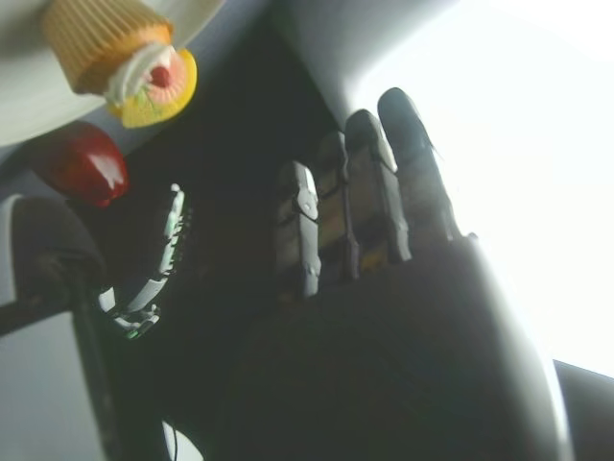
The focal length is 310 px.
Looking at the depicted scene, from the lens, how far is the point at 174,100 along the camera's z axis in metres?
0.205
